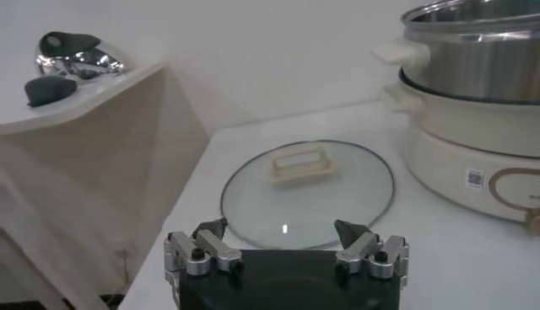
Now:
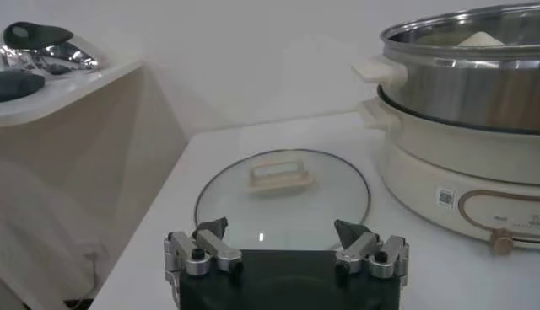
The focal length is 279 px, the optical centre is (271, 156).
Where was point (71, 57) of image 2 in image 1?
[99, 62]
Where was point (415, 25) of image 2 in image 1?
[436, 7]
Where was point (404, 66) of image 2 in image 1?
[426, 46]
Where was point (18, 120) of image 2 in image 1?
[56, 121]
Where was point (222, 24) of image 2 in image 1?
[239, 20]
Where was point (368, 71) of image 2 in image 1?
[388, 53]
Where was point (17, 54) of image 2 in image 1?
[51, 62]
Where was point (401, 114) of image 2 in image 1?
[424, 95]
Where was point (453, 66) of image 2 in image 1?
[479, 40]
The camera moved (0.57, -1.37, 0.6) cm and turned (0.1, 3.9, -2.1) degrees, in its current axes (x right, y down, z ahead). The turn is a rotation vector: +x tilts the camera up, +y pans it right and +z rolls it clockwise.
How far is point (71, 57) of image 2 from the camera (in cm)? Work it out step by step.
Same point in image 1: (99, 62)
Lens distortion: small
Without the rotation = (99, 62) rotated by (-0.1, -3.9, 2.1) degrees = (76, 51)
Parallax in y = 51 - 57 = -6 px, too small to triangulate
Depth ≈ 56.5 cm
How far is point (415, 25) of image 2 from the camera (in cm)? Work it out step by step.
Same point in image 1: (436, 7)
Lens distortion: small
Without the rotation = (436, 7) rotated by (-0.1, -3.9, 2.1) degrees = (416, 19)
Parallax in y = 19 - 25 = -6 px, too small to triangulate
Depth ≈ 41.1 cm
